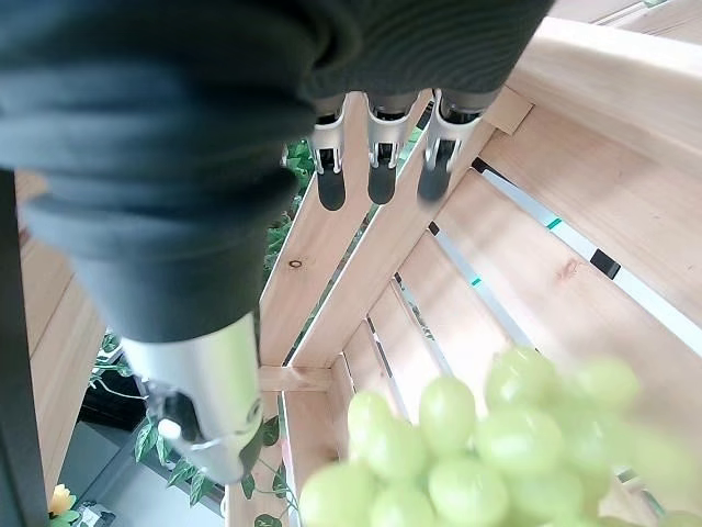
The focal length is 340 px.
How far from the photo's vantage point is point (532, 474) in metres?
0.10

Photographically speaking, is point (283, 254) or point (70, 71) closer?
point (70, 71)

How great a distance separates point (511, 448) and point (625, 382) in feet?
0.15

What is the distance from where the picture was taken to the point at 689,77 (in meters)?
0.09

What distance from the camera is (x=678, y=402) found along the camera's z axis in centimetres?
15.0

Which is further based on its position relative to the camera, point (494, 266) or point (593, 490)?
point (494, 266)

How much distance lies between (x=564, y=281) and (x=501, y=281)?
0.04 metres

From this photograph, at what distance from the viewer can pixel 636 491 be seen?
5.69 inches

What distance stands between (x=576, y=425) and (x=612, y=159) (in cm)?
18.2

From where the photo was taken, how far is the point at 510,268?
254 mm

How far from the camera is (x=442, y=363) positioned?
0.944ft

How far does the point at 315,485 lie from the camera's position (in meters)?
0.12

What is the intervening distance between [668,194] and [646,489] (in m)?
0.14

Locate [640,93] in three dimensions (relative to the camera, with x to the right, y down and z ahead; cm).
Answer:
(10.3, -6.3, 11.5)

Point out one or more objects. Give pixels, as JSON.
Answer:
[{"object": "grapes", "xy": [472, 450]}]

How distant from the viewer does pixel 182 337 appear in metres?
0.07

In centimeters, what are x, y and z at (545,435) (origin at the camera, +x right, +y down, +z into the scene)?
(6.0, 4.4, 9.9)

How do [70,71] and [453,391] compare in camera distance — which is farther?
[453,391]
